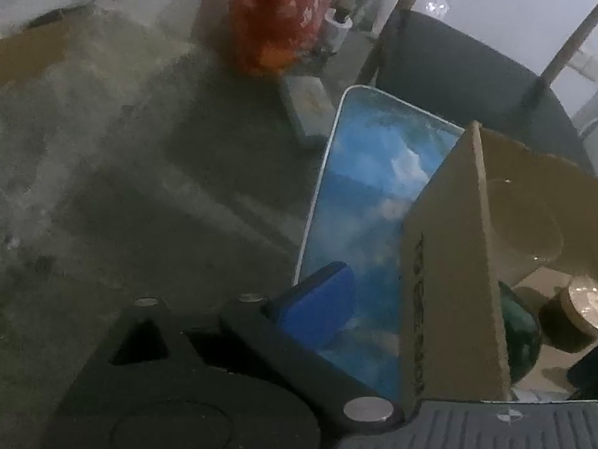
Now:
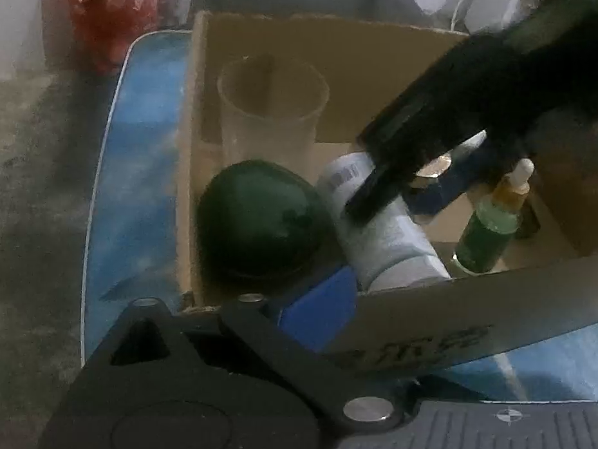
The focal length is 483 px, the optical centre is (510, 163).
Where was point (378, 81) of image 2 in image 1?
[580, 225]
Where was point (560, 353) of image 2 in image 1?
out of view
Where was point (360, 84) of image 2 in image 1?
[565, 223]
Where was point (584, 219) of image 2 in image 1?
out of view
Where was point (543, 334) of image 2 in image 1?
out of view
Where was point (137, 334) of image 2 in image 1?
on the gripper
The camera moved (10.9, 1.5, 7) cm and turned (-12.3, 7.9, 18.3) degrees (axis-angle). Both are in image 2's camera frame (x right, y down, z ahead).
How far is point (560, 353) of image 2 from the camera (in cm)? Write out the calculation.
In image 1: out of view, so can't triangulate
Depth by eye ≈ 32.6 cm
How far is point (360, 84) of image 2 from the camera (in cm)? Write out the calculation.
In image 1: (565, 223)
Lens distortion: too large to triangulate
Depth by eye ≈ 36.3 cm
